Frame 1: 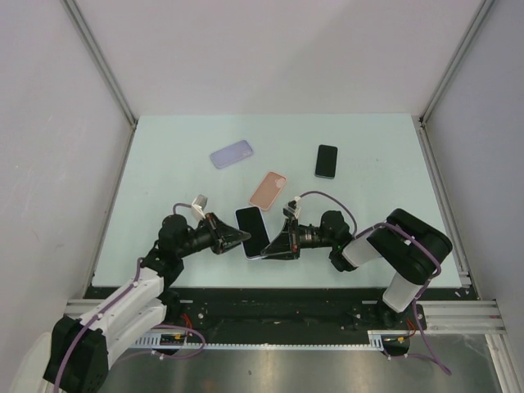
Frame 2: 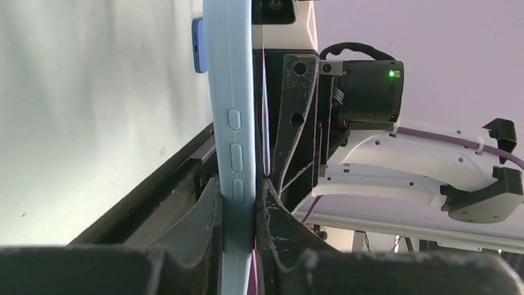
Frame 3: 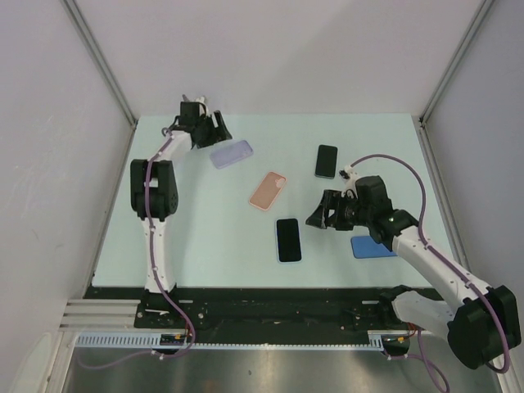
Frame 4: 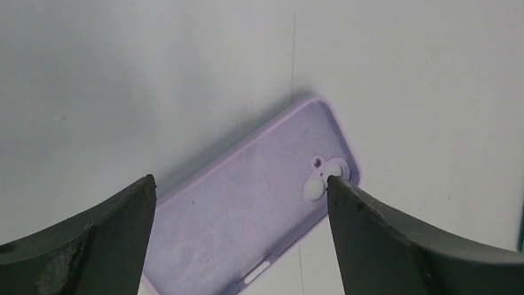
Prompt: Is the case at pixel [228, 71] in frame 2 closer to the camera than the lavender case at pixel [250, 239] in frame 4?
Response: Yes

